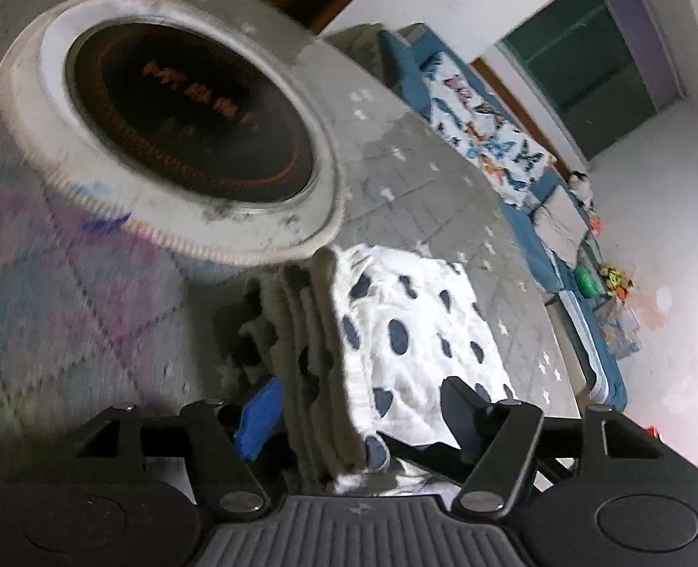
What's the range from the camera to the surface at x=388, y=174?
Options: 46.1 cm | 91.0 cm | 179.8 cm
46.1 cm

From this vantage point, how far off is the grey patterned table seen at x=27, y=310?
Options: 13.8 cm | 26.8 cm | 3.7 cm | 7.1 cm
13.8 cm

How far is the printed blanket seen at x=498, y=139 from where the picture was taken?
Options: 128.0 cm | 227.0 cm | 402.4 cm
227.0 cm

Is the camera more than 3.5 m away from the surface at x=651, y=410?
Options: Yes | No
No

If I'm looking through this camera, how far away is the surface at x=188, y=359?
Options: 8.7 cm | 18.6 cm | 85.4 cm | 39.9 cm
18.6 cm

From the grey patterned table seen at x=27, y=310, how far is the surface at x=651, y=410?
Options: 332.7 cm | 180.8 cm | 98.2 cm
332.7 cm

